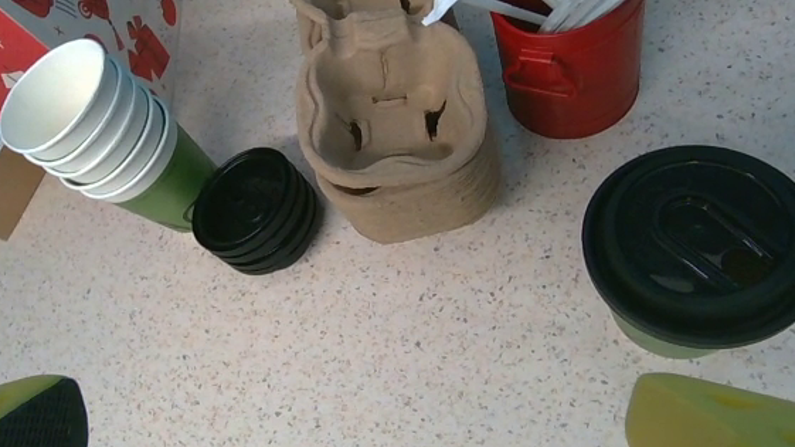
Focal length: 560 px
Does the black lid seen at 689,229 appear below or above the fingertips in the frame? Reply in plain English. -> The black lid seen at 689,229 appears above the fingertips in the frame.
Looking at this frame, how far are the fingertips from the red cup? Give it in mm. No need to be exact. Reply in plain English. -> I'd put it at 290 millimeters.
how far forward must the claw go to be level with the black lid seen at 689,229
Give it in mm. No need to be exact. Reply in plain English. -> About 130 millimeters along the axis.
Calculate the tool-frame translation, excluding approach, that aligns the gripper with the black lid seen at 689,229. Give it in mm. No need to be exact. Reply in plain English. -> You'd move 141 millimeters to the right and 41 millimeters down.
